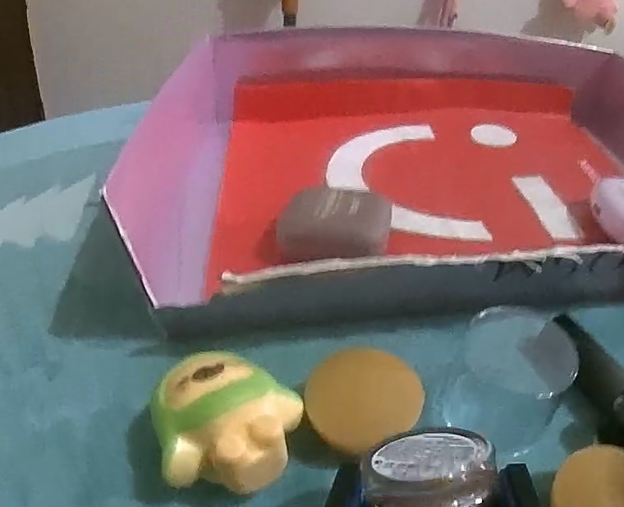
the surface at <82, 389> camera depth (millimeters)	182
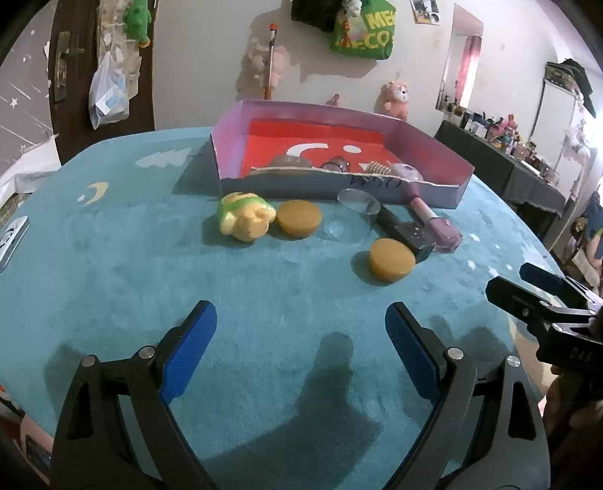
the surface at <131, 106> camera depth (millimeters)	781
